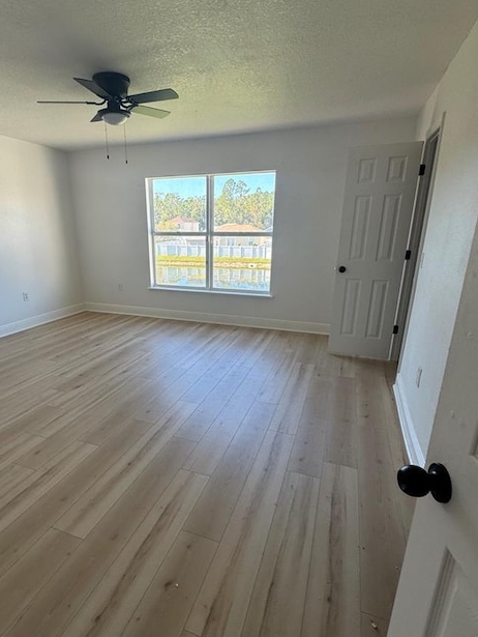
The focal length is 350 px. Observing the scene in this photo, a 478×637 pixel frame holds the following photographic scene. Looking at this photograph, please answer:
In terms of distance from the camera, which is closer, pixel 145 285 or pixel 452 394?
pixel 452 394

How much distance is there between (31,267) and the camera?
4.73m

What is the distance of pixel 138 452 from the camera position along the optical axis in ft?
6.92

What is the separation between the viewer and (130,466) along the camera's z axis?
1.97 m

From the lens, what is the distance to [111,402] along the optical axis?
8.88 feet

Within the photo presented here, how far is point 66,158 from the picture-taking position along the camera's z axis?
5214mm

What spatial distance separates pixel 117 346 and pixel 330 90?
3.28m

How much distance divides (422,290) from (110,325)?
3880mm

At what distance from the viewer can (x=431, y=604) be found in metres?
0.67

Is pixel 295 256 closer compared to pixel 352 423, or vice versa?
pixel 352 423

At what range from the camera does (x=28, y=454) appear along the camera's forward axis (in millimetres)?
2009

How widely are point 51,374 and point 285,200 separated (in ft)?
11.2

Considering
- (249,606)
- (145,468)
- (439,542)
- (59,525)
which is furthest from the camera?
(145,468)

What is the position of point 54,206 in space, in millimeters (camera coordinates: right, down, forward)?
(-2811, -1677, 5073)

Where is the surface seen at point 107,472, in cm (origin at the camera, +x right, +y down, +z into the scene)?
(-77, 90, 190)

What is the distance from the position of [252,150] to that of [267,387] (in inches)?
121

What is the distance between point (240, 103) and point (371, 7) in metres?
1.59

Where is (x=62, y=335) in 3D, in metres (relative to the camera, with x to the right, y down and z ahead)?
(-2.37, 0.23, 4.41)

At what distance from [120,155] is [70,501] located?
4766 millimetres

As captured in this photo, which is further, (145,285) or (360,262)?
(145,285)

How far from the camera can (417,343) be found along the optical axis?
264 cm

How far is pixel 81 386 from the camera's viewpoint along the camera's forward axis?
2952mm

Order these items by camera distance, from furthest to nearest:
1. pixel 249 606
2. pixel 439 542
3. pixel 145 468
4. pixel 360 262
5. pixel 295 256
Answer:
pixel 295 256, pixel 360 262, pixel 145 468, pixel 249 606, pixel 439 542
